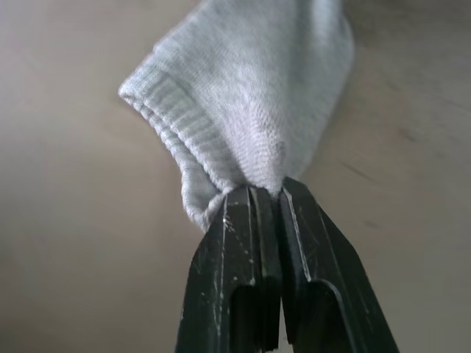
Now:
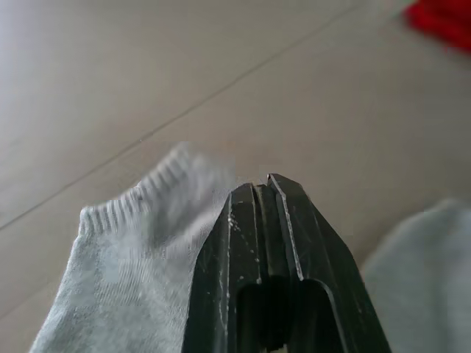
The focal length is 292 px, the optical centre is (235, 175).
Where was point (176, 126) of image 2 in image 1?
out of view
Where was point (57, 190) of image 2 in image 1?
out of view
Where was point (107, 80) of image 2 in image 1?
out of view
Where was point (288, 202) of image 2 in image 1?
on the gripper
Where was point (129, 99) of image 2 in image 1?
out of view
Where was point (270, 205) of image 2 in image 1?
on the gripper
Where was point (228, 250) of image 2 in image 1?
on the gripper
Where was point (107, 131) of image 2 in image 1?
out of view
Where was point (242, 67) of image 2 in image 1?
out of view
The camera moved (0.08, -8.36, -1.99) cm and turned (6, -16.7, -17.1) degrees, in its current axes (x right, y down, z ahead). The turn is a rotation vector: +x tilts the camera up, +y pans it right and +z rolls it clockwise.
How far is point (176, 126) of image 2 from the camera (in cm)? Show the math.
In image 1: out of view, so can't triangulate
Estimated depth ≈ 17.3 cm
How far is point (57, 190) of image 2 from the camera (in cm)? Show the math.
In image 1: out of view, so can't triangulate
Estimated depth ≈ 14.8 cm
